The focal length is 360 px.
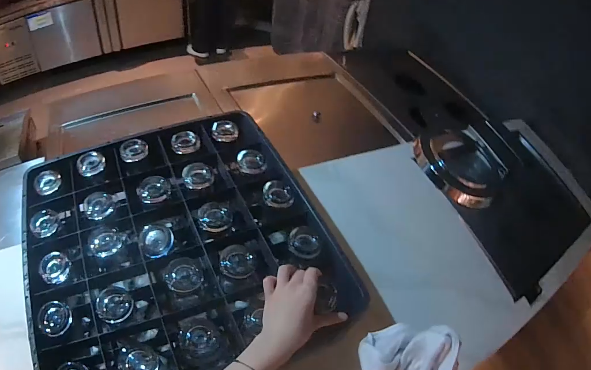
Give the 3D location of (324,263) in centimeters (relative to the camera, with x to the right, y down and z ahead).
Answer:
(4.9, 12.7, 57.0)

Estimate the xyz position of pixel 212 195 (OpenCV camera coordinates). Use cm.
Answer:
(-15.0, 1.8, 63.9)

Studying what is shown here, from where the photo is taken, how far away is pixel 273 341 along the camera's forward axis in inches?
15.09

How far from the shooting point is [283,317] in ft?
1.333

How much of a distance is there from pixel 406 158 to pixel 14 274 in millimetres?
1025

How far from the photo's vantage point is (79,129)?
1061 mm

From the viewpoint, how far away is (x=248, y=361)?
36.5cm

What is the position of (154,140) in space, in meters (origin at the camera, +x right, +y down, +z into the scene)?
(-0.277, -0.093, 0.668)

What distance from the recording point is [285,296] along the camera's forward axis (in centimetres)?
43.3

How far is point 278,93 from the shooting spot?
3068 mm

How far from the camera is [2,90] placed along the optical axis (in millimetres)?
2456

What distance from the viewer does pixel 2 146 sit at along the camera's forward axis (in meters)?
0.912

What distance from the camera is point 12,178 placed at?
872mm
